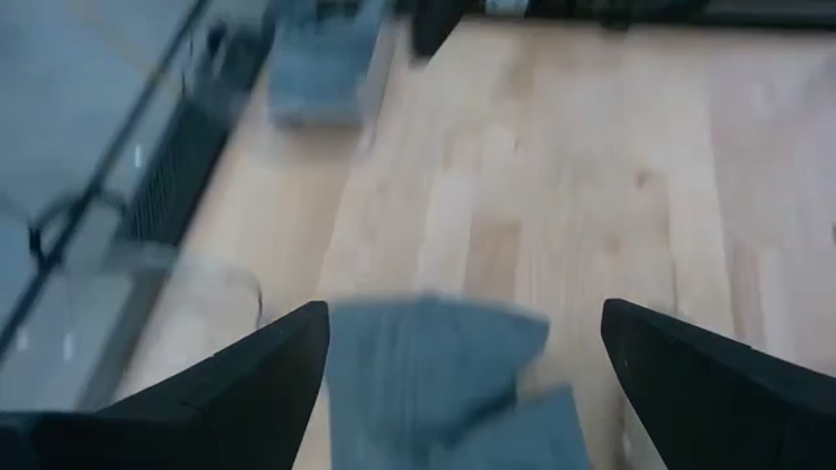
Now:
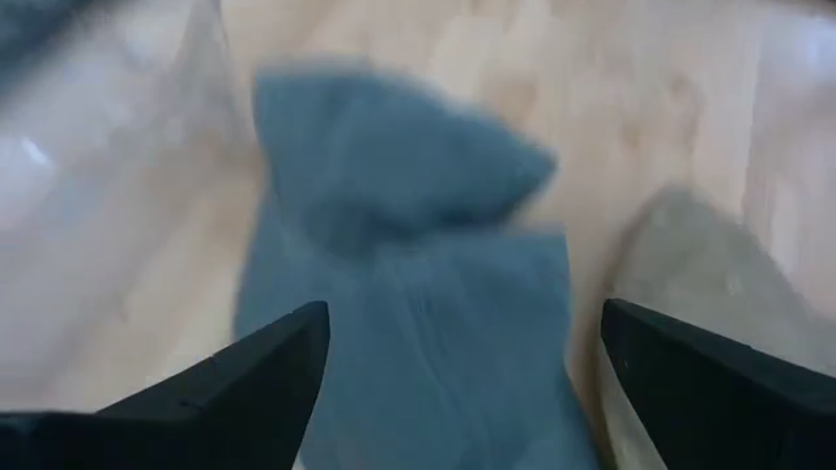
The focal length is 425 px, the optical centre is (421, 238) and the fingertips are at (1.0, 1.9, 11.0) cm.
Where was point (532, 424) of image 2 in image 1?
out of view
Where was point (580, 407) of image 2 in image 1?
out of view
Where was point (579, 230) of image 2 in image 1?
[583, 375]
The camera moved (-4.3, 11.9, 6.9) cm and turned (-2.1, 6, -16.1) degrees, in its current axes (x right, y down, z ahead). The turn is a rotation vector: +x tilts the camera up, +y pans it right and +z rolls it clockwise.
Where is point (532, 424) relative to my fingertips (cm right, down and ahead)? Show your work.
Same point in image 1: out of view, so can't triangulate
Estimated depth ~ 24.6 cm
Right of the camera ~ 6.5 cm
Down from the camera ~ 10.9 cm
Offset = (right, down, depth) - fingertips = (6.5, 10.9, 24.6) - (1.0, 1.9, 11.0) = (5.5, 9.0, 13.6) cm
Is that point where the fingertips would close? no
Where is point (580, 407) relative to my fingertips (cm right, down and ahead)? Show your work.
Same point in image 1: out of view, so can't triangulate
Estimated depth ~ 25.4 cm
Right of the camera = (x - centre x) * depth / focal length = (580 - 421) * 25.4 / 425 = 9.5 cm
Down from the camera = (y - centre y) * depth / focal length = (407 - 238) * 25.4 / 425 = 10.1 cm
Offset = (right, down, depth) - fingertips = (9.5, 10.1, 25.4) - (1.0, 1.9, 11.0) = (8.5, 8.2, 14.4) cm
Is that point where the fingertips would close? no
